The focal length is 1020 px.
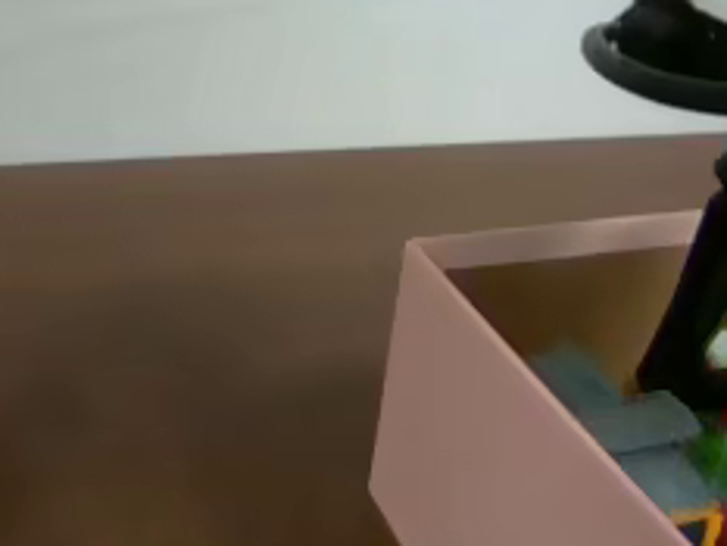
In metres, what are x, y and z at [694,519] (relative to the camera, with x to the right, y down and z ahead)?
(0.087, 0.067, 0.294)

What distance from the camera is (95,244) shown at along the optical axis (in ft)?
1.70

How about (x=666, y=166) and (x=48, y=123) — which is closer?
(x=48, y=123)

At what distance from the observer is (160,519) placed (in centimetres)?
34.7

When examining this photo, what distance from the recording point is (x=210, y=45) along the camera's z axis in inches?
23.91

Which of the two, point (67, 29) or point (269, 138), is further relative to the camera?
point (269, 138)

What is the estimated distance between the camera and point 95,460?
1.216 ft

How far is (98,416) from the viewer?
39.4 cm

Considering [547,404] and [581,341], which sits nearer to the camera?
[547,404]

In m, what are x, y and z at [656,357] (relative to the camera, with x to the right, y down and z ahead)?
(0.085, 0.025, 0.322)

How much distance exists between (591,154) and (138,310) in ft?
1.14

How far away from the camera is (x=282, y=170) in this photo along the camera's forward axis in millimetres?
627

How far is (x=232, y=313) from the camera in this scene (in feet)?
1.55

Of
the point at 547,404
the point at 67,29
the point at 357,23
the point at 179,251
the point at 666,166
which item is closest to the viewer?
the point at 547,404

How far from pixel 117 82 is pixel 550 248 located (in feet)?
1.12

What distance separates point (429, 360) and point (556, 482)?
0.225 ft

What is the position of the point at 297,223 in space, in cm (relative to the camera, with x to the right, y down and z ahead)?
(-3.8, -2.7, 56.3)

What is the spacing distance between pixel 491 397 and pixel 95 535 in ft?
0.48

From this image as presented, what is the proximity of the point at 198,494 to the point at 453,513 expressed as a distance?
3.91 inches

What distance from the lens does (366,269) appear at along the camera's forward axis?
52.3 cm

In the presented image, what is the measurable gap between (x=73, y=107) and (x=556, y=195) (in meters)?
0.29

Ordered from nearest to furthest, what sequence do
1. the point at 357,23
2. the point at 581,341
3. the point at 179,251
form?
the point at 581,341 → the point at 179,251 → the point at 357,23

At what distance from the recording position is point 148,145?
622mm
